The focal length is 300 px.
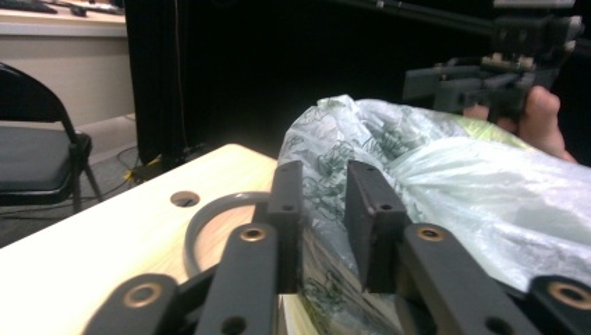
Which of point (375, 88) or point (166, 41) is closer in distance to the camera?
point (375, 88)

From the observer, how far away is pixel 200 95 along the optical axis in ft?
5.167

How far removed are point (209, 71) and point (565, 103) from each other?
1449mm

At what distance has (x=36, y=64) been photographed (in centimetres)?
121.5

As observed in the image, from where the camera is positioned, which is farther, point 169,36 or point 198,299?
point 169,36

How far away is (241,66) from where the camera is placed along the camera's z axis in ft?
4.689

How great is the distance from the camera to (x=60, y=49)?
1257mm

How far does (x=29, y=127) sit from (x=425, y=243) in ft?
4.522

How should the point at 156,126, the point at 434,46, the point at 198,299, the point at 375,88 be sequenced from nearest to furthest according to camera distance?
1. the point at 198,299
2. the point at 434,46
3. the point at 375,88
4. the point at 156,126

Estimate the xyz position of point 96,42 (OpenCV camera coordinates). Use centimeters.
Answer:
(-90.6, -56.8, 136.4)

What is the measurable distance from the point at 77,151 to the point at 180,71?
0.705 meters

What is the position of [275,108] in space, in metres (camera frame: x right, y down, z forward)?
(-0.098, -0.279, 1.424)

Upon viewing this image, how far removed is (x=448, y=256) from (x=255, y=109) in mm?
1461

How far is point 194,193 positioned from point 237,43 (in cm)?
105.5

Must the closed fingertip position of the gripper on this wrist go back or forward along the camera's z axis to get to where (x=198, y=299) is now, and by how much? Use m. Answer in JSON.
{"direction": "back", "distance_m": 0.051}

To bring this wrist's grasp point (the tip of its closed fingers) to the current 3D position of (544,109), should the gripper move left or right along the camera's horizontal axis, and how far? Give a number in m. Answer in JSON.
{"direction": "right", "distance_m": 0.206}

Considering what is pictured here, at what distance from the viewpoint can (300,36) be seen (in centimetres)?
125.5

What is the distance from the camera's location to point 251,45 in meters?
1.372

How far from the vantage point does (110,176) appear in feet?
5.207

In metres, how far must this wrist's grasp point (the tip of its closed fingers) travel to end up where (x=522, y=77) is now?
0.249

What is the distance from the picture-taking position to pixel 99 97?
1479mm

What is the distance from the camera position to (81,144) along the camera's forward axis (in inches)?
35.30

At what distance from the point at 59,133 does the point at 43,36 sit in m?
0.453

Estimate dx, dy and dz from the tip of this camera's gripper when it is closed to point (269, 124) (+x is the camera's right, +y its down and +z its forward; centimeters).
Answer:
(-13.7, -21.4, 135.4)

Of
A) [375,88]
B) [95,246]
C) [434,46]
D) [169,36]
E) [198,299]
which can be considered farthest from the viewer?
[169,36]

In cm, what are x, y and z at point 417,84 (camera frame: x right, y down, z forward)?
(11.9, -8.1, 29.6)

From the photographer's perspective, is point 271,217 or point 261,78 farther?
point 261,78
